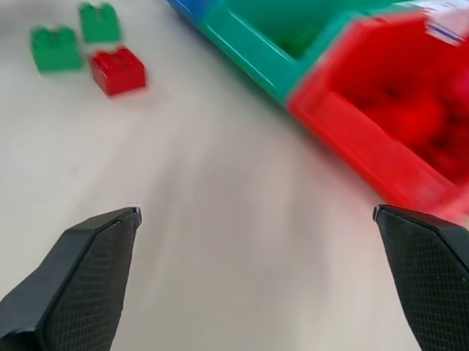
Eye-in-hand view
Give the depth of the red block at <117, 71> relative to the camera.
A. 14.1 cm B. 44.3 cm C. 78.5 cm D. 25.0 cm

D. 25.0 cm

width of the green block at <97, 20>?
A. 3.2 cm B. 1.6 cm

A. 3.2 cm

Range to the green block at <97, 20>?
A. 12.8 cm B. 8.5 cm C. 19.5 cm D. 29.6 cm

D. 29.6 cm

Give an estimate of the distance between the green block at <97, 20> and the red block at <117, 71>.
A. 14.2 cm B. 4.8 cm C. 8.3 cm D. 24.5 cm

C. 8.3 cm

